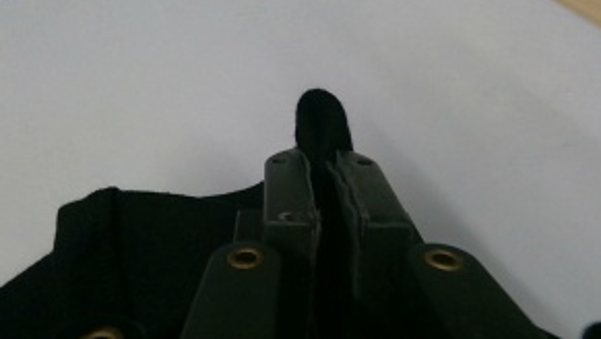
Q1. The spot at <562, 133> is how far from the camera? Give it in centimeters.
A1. approximately 17.9 centimeters

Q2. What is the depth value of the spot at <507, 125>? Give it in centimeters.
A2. approximately 18.3 centimeters

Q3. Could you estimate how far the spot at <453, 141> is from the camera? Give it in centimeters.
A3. approximately 18.2 centimeters

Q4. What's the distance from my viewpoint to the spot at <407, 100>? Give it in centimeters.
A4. approximately 19.3 centimeters

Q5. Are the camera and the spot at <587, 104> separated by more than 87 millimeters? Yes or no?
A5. yes

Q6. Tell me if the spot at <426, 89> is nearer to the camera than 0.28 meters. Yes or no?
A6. yes

